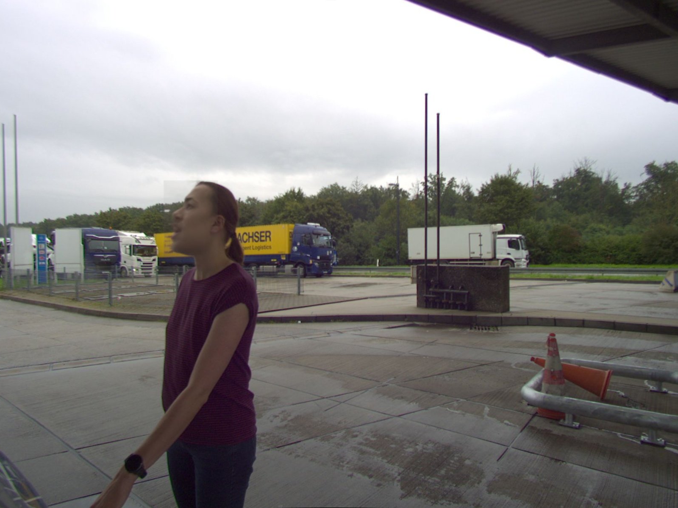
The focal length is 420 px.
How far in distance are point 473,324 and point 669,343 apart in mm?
3339

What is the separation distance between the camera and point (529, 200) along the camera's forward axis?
140 ft

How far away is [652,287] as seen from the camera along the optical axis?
61.9ft

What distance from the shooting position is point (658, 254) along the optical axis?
35951mm

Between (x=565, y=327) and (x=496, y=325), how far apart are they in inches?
51.3

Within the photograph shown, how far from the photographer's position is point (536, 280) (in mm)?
24536

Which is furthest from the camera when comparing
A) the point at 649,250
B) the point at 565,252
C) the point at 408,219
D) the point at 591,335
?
the point at 408,219

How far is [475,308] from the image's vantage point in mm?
9925

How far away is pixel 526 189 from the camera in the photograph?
146ft

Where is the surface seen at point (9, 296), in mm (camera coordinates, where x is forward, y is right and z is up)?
(16686, -13140, -1669)

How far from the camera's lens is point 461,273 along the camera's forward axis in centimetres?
994

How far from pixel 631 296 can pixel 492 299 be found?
28.4ft

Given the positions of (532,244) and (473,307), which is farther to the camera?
(532,244)

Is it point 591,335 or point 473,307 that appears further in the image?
point 473,307

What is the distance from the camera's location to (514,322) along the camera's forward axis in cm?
896

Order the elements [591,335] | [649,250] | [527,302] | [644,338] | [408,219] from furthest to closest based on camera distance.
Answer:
[408,219], [649,250], [527,302], [591,335], [644,338]

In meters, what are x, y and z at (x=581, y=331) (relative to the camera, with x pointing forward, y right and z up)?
(7.97, 4.53, -1.41)

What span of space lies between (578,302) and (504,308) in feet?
17.9

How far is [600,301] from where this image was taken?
44.0 feet

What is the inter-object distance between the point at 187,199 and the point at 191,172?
9 centimetres

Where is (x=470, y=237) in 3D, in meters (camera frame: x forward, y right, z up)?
(36.30, 11.25, 1.39)

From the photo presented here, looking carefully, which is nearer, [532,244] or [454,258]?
[454,258]

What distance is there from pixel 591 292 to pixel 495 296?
381 inches
